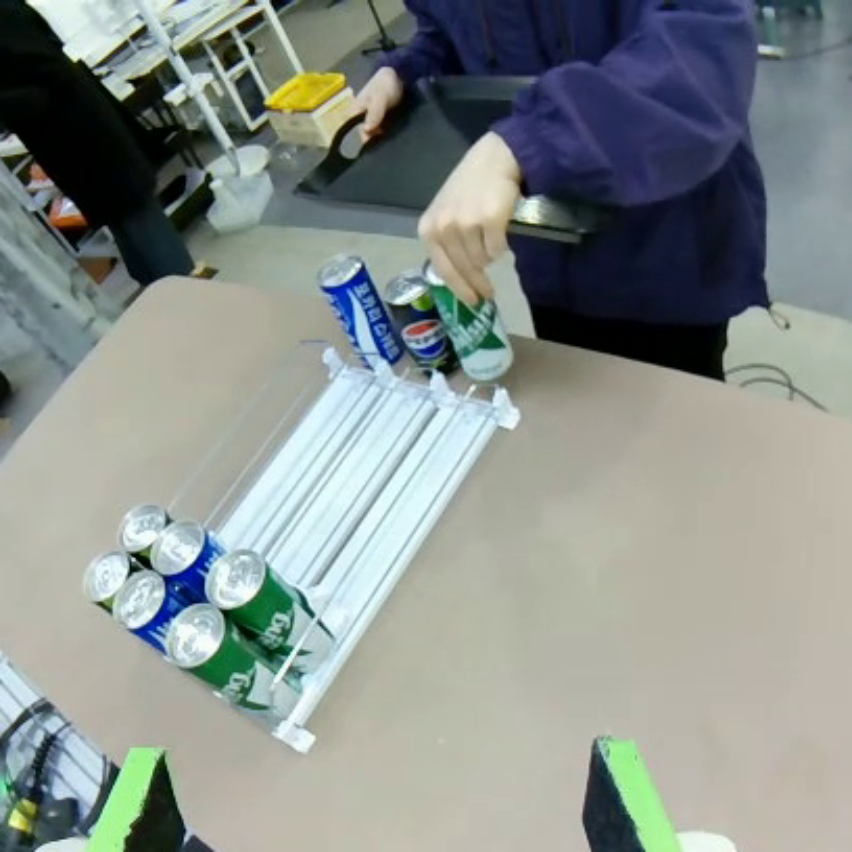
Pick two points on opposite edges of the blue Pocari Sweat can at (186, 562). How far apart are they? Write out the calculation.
Real span ≈ 4.9 cm
Opposite edges: (172, 582), (208, 533)
Span in the image = √((208 − 172)² + (582 − 533)²) = 61 px
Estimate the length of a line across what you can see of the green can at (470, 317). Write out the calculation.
Real span ≈ 5.0 cm
Opposite edges: (446, 327), (496, 307)
Span in the image = √((496 − 446)² + (327 − 307)²) = 54 px
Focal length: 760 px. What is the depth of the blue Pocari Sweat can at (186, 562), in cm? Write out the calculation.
Distance from the camera = focal length × real span ÷ span in the image = 760 × 4.9 ÷ 61 = 61.0 cm
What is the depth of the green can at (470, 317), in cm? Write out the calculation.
Distance from the camera = focal length × real span ÷ span in the image = 760 × 5.0 ÷ 54 = 70.4 cm
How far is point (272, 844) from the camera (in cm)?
58.8
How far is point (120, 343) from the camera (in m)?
1.08
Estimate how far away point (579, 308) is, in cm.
91.1
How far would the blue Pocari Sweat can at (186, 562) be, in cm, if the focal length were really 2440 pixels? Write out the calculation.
Distance from the camera = focal length × real span ÷ span in the image = 2440 × 4.9 ÷ 61 = 196.0 cm
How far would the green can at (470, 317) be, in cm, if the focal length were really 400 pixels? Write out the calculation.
Distance from the camera = focal length × real span ÷ span in the image = 400 × 5.0 ÷ 54 = 37.0 cm
